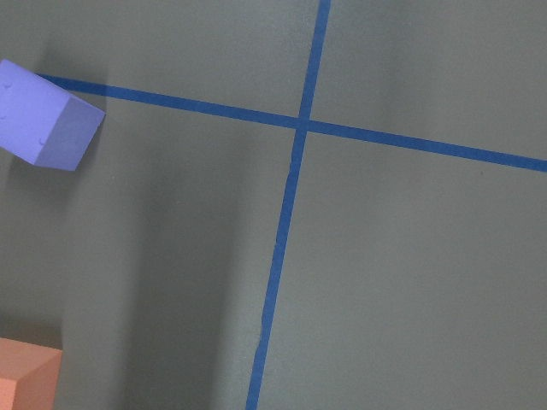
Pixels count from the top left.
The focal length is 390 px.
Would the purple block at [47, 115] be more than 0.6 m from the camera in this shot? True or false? false
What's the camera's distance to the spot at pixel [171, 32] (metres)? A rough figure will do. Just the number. 0.36
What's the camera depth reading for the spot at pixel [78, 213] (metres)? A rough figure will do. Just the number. 0.36
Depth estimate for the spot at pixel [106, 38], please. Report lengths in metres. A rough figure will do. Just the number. 0.36
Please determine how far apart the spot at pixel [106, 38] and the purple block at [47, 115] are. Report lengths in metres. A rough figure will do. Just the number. 0.11
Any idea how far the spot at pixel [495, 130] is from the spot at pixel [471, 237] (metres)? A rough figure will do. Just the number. 0.10
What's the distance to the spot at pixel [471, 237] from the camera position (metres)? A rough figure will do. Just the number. 0.35
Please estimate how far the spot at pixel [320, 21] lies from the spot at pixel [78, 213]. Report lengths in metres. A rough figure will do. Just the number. 0.28
